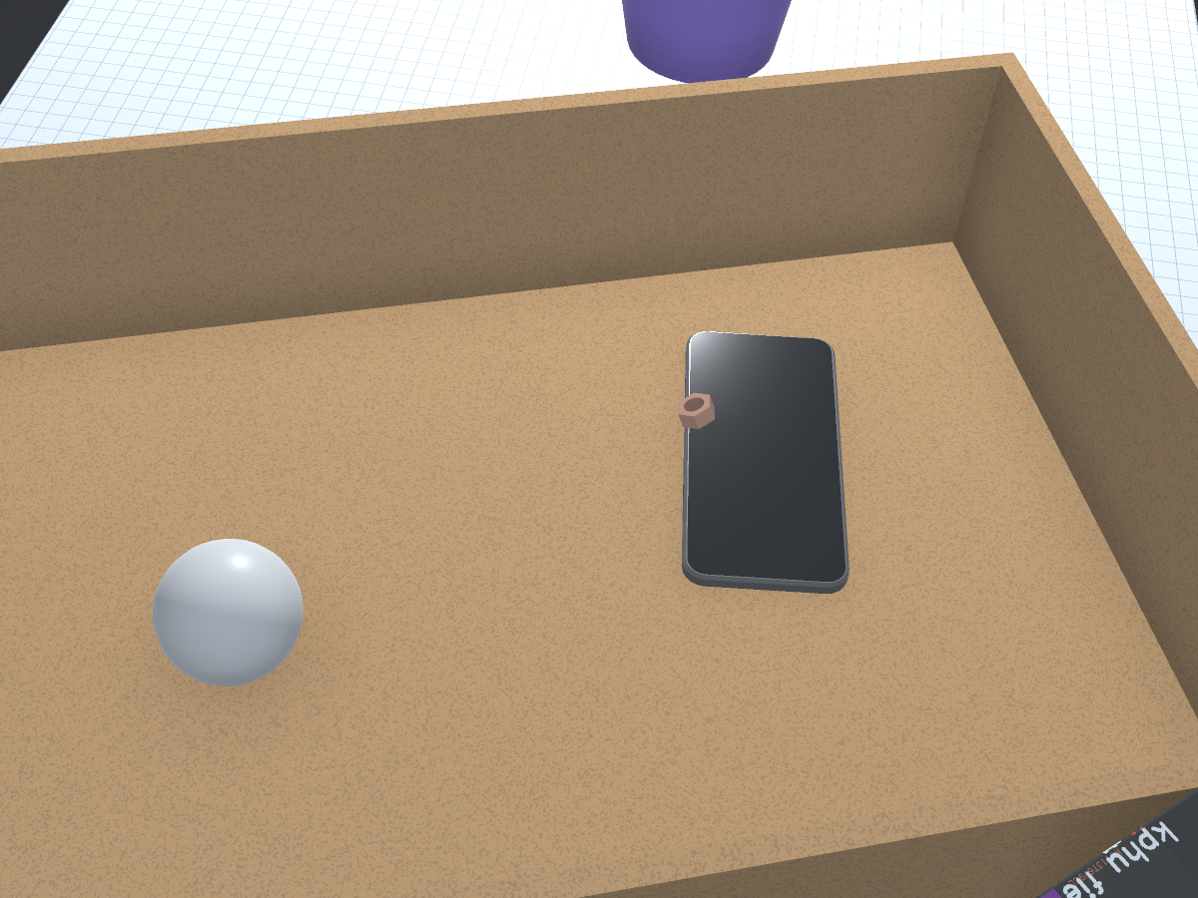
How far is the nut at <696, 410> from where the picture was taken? 75.7 cm
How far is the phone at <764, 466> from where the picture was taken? 75.0 cm
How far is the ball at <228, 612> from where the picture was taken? 62.8 cm
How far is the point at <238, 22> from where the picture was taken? 98.4 cm
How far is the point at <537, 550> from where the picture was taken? 72.3 cm
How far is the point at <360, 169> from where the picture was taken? 75.0 cm
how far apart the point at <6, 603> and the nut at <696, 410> 32.6 cm
